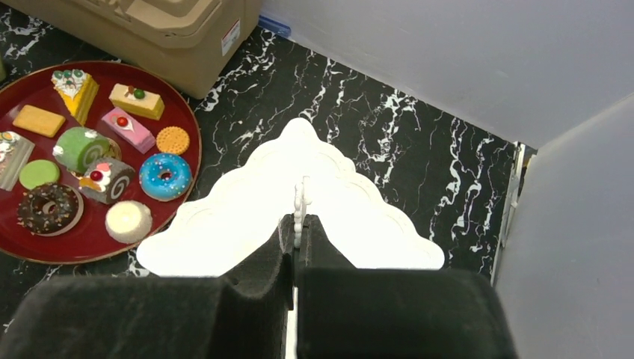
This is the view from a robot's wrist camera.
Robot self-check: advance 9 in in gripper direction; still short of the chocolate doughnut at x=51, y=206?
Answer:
no
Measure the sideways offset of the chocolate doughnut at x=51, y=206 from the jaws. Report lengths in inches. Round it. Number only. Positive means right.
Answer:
-13
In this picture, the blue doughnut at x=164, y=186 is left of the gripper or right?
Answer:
left
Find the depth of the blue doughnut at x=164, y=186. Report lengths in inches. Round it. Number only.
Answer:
17
